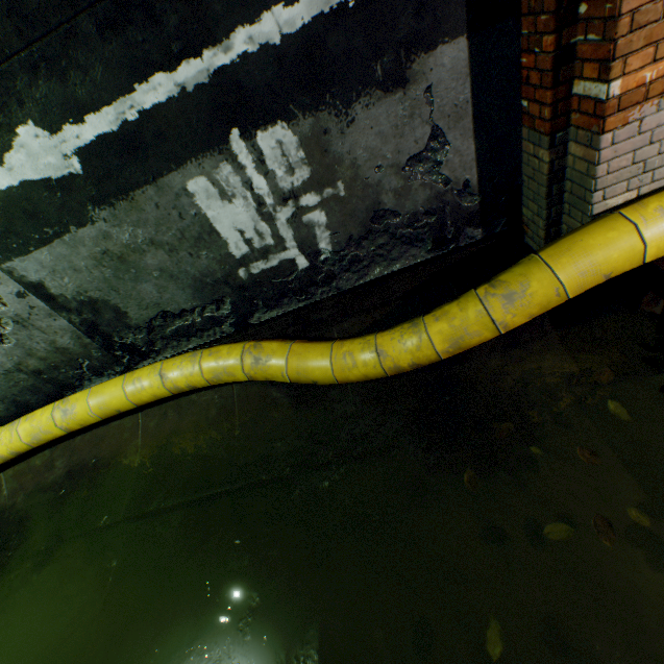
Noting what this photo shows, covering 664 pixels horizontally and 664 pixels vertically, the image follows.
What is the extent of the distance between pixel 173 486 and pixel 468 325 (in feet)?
10.3

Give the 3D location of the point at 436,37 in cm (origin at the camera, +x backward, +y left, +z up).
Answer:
(-218, -68, 193)

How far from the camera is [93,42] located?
6.58 ft

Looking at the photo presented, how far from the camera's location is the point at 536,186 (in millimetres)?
2624

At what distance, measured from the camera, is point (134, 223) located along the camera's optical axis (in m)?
2.83

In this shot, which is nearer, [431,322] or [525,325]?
[431,322]

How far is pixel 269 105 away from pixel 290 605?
352 cm

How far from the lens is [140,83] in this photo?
85.9 inches

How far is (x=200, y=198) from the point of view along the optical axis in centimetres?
274

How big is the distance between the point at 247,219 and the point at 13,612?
14.1 feet

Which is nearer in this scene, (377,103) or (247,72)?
(247,72)

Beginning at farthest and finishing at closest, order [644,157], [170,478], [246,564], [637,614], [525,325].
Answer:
[170,478]
[525,325]
[246,564]
[644,157]
[637,614]

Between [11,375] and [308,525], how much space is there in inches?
147

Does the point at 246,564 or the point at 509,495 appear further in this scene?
the point at 246,564

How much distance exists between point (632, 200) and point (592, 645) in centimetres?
273

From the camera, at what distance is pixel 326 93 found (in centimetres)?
233

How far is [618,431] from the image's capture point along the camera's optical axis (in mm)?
2329

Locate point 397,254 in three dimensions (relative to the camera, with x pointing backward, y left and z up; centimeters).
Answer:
(-326, -64, 76)

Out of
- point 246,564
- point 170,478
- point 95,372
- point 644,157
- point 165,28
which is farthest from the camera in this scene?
point 95,372

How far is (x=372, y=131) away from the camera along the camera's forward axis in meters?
2.52

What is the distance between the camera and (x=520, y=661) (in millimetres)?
1782

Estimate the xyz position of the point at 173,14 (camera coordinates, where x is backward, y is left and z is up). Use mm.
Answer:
(-1965, 935, 1877)

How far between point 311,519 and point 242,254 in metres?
2.37
